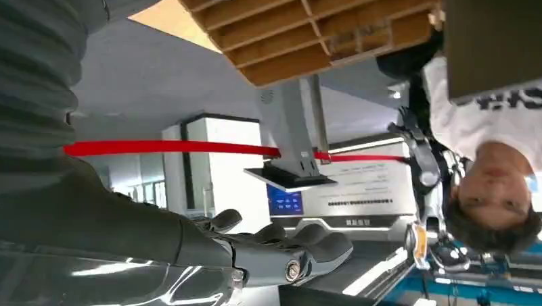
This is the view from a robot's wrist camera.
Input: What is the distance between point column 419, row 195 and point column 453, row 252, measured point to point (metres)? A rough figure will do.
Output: 0.5 m
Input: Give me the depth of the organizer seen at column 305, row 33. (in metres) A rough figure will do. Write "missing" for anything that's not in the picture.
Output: 0.3 m
